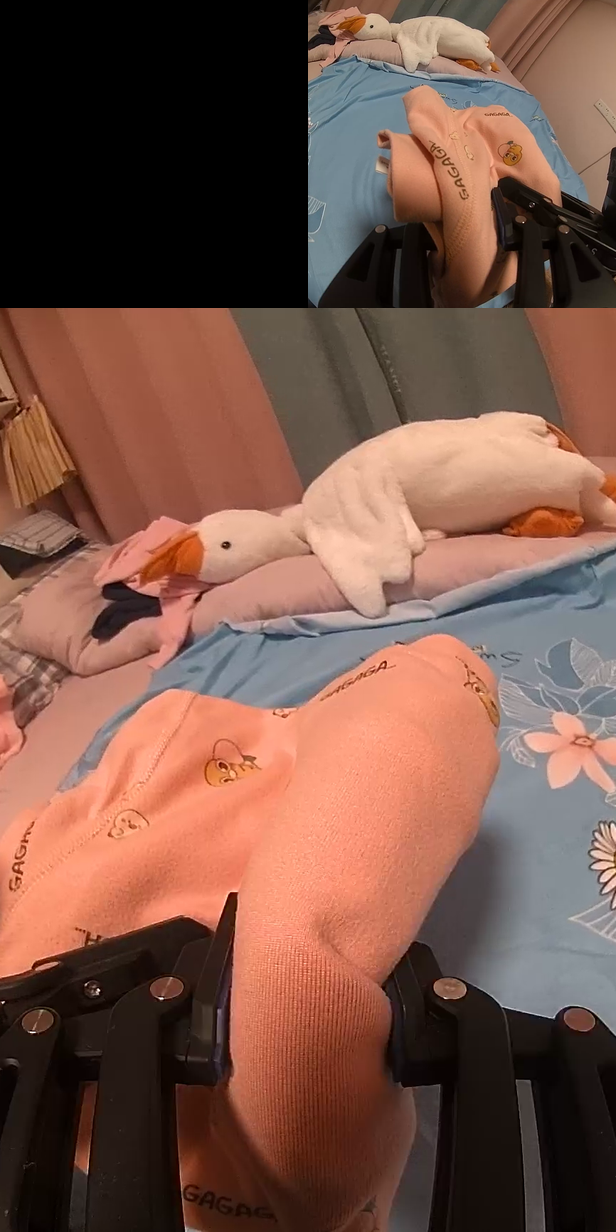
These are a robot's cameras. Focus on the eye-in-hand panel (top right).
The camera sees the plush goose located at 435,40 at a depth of 17.5 in.
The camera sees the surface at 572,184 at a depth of 20.3 in.
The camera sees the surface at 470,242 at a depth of 2.6 in.
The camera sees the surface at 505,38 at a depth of 39.7 in.
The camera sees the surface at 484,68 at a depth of 26.5 in.
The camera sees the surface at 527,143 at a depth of 5.5 in.
